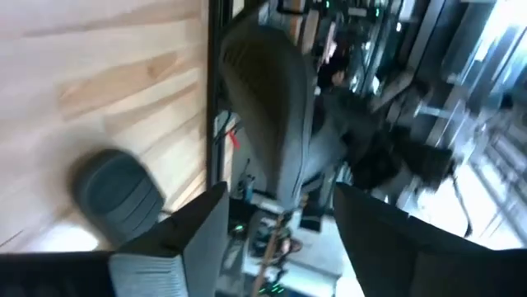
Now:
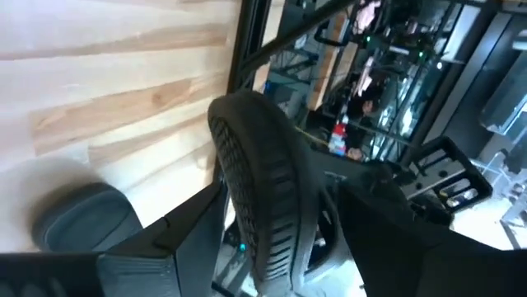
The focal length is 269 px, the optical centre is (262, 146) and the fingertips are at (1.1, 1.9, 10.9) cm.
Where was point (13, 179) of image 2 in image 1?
[50, 144]
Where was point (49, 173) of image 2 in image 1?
[76, 140]
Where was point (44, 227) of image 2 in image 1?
[81, 187]
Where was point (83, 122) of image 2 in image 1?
[96, 93]
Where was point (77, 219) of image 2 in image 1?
[106, 178]
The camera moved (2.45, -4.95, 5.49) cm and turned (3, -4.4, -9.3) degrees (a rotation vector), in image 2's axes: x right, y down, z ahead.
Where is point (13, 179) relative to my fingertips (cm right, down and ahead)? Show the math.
Match in image 1: (50, 144)
Lens distortion: small
With the camera's turn undone = (50, 144) rotated by (-3, 4.4, 9.3) degrees = (84, 127)
Parallax in x = 84 − 13 = 71 px
Pixels from centre = 84 − 262 = -178 px
Depth = (focal length × move right − pixels from centre × move ahead) / parallax = (269 × 2.45 − (-178) × 5.49) / 71 = (659.05 − (-977.22)) / 71 = 1636.27 / 71 = 23.0 cm
Right of the camera ≈ -21.5 cm
Down from the camera ≈ 2.9 cm
Offset = (right, down, depth) − fingertips = (-21.5, 2.9, 23.0) − (1.1, 1.9, 10.9) = (-22.6, 1.0, 12.1) cm
Between the fingers? no
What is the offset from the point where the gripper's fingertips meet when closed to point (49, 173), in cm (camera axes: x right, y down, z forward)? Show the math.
Match in image 1: (76, 140)
Lens distortion: small
With the camera's turn undone = (76, 140) rotated by (-3, 4.4, 9.3) degrees = (107, 127)
Parallax in x = 107 − 49 = 58 px
Pixels from centre = 107 − 262 = -155 px
Depth = (focal length × move right − pixels from centre × move ahead) / parallax = (269 × 2.45 − (-155) × 5.49) / 58 = (659.05 − (-850.95)) / 58 = 1510 / 58 = 26.0 cm
Right of the camera ≈ -20.8 cm
Down from the camera ≈ 2.7 cm
Offset = (right, down, depth) − fingertips = (-20.8, 2.7, 26.0) − (1.1, 1.9, 10.9) = (-21.9, 0.8, 15.1) cm
Between the fingers? no
